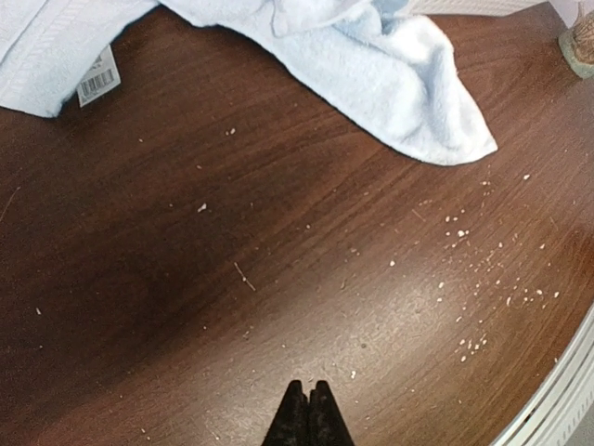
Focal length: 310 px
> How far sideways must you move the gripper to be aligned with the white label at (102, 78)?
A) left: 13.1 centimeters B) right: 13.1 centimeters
A
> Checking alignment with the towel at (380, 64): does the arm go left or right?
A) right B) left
A
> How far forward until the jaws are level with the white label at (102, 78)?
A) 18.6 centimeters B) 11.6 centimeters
B
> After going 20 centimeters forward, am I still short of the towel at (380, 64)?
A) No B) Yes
A
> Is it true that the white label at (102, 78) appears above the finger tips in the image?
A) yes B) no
A
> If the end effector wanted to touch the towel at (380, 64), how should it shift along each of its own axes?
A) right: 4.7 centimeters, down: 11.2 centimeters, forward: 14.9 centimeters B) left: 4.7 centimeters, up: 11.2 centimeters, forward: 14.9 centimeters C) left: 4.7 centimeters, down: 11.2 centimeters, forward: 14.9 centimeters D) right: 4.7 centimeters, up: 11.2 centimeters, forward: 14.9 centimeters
D
